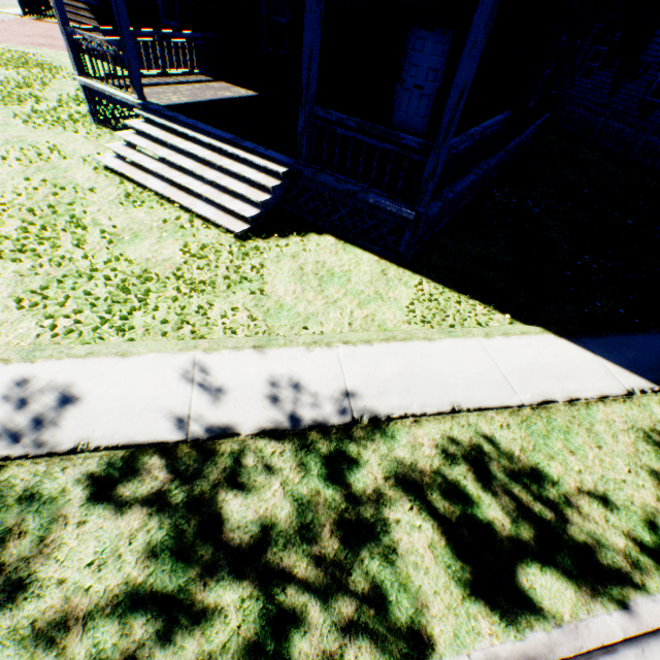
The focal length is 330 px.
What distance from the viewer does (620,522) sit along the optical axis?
3303 mm

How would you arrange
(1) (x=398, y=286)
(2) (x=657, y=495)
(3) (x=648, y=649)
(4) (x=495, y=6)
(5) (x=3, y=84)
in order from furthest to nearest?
(5) (x=3, y=84) > (1) (x=398, y=286) > (4) (x=495, y=6) > (2) (x=657, y=495) > (3) (x=648, y=649)

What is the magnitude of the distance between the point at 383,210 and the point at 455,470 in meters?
4.46

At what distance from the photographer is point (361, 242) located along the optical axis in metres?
6.61

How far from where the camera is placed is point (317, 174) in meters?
6.15

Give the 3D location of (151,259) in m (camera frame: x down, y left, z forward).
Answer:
(-1.16, 2.95, 5.44)

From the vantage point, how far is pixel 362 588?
265 cm

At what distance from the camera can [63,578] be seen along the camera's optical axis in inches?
96.8

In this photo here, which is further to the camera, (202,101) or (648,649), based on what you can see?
(202,101)

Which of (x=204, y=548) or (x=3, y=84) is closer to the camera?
(x=204, y=548)

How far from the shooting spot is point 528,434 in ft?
12.8

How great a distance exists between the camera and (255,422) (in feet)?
11.6

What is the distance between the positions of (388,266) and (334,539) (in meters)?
4.65

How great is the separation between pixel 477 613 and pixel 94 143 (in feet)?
38.4

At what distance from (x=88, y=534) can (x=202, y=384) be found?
1606mm

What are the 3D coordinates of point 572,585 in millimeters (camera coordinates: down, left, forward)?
(2215, -2107, 2863)

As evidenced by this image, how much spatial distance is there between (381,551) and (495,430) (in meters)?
1.95

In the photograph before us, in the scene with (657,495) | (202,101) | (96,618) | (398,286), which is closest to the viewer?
(96,618)

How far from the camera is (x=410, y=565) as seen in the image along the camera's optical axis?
2807 mm

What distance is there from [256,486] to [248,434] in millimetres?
536

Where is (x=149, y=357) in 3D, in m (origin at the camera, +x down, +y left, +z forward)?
(0.33, 2.17, 3.96)

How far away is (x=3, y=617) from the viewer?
228cm

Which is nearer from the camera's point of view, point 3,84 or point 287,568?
point 287,568
